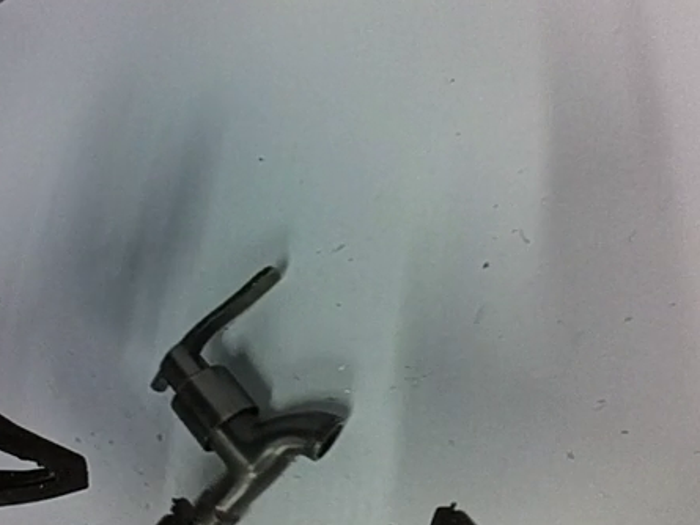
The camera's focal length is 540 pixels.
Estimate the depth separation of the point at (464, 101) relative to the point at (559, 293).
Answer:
Around 3.7cm.
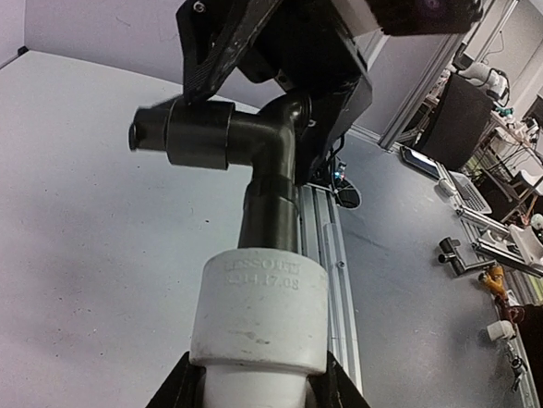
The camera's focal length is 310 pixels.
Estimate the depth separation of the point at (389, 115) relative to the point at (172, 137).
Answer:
Around 67.9cm.
